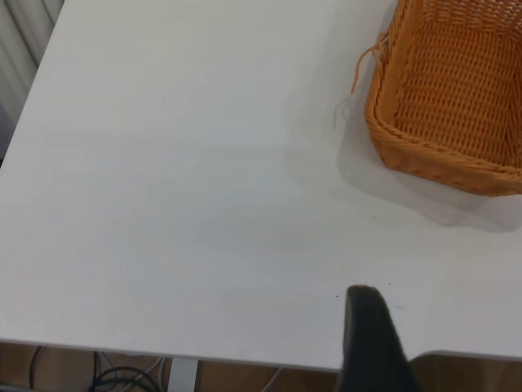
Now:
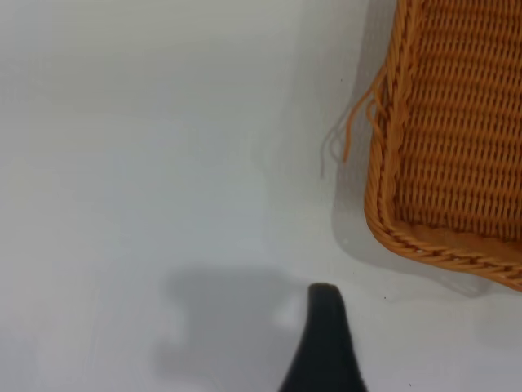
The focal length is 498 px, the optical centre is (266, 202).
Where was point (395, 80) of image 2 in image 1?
[393, 42]
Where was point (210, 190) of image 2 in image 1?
[245, 127]
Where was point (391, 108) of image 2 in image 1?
[389, 57]
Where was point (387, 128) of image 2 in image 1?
[386, 68]
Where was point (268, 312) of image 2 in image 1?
[280, 216]
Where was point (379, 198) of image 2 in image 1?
[376, 105]
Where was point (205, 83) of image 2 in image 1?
[252, 59]
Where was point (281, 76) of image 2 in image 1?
[310, 61]
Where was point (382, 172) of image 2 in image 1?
[379, 92]
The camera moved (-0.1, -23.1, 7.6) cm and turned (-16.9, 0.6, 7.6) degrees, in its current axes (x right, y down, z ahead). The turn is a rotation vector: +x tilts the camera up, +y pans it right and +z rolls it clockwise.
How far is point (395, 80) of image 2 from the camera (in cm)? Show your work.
In image 1: (393, 42)
Lens distortion: small
With the camera's turn undone = (393, 42) rotated by (16.9, -0.6, -7.6) degrees = (371, -161)
Disparity in y = -161 − 80 = -241 px
Pixels from centre = -161 − 202 = -363 px
Depth = (focal length × move down − pixels from centre × move ahead) ÷ disparity = (498 × (-23.1) − (-363) × 7.6) ÷ (-241) = (-11503.8 − (-2758.8)) ÷ (-241) = -8745 ÷ (-241) = 36.3 cm
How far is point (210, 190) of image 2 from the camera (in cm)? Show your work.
In image 1: (245, 127)
Lens distortion: small
With the camera's turn undone = (245, 127) rotated by (16.9, -0.6, -7.6) degrees = (216, -30)
Disparity in y = -30 − 190 = -220 px
Pixels from centre = -30 − 202 = -232 px
Depth = (focal length × move down − pixels from centre × move ahead) ÷ disparity = (498 × (-23.1) − (-232) × 7.6) ÷ (-220) = (-11503.8 − (-1763.2)) ÷ (-220) = -9740.6 ÷ (-220) = 44.3 cm
